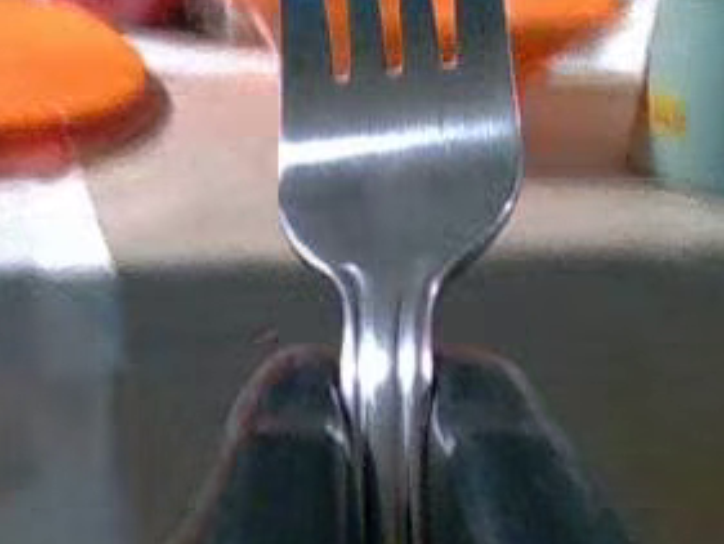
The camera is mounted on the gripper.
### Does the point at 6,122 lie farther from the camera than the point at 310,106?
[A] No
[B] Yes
[B] Yes

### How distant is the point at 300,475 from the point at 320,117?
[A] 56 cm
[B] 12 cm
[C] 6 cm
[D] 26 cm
[C] 6 cm

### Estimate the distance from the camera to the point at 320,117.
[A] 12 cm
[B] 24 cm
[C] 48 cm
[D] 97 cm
[A] 12 cm

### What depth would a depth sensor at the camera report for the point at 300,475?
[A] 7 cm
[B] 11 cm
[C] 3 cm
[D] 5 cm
[A] 7 cm

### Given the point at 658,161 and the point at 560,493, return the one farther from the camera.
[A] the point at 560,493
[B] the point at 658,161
[B] the point at 658,161

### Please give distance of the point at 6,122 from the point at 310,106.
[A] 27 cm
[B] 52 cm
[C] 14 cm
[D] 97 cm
[A] 27 cm

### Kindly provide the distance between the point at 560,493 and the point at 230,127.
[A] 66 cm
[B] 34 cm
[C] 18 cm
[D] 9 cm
[B] 34 cm

